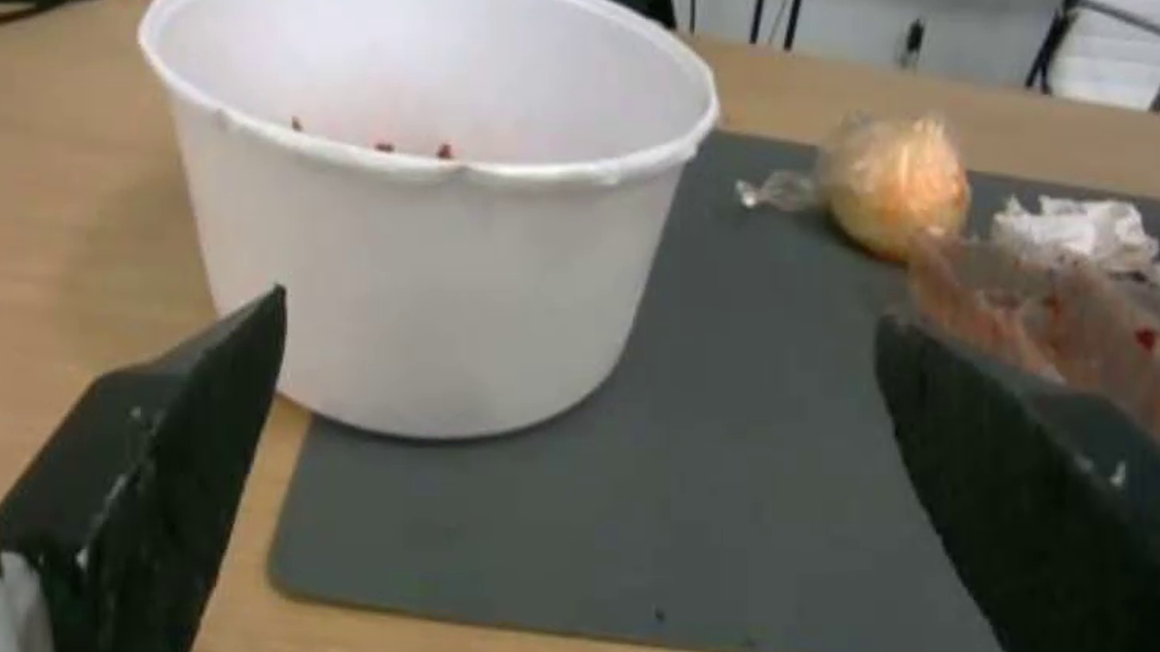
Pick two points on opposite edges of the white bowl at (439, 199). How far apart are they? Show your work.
Physical size ≈ 17.5 cm
Edges: (187, 173), (663, 223)
Size in pixels = √((663 − 187)² + (223 − 173)²) = 479 px
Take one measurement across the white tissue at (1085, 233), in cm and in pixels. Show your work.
Physical size ≈ 9.9 cm
Edges: (995, 215), (1158, 248)
Size in pixels = √((1158 − 995)² + (248 − 215)²) = 166 px
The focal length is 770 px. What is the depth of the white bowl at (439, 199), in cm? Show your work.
Distance = focal length × physical size ÷ size in pixels = 770 × 17.5 ÷ 479 = 28.1 cm
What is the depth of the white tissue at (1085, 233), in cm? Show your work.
Distance = focal length × physical size ÷ size in pixels = 770 × 9.9 ÷ 166 = 45.9 cm
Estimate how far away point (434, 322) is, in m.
0.265
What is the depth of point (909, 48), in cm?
309.5
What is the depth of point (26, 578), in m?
0.073
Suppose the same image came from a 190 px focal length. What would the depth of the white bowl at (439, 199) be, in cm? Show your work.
Distance = focal length × physical size ÷ size in pixels = 190 × 17.5 ÷ 479 = 6.9 cm
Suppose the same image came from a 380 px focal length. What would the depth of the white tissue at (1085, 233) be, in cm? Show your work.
Distance = focal length × physical size ÷ size in pixels = 380 × 9.9 ÷ 166 = 22.7 cm
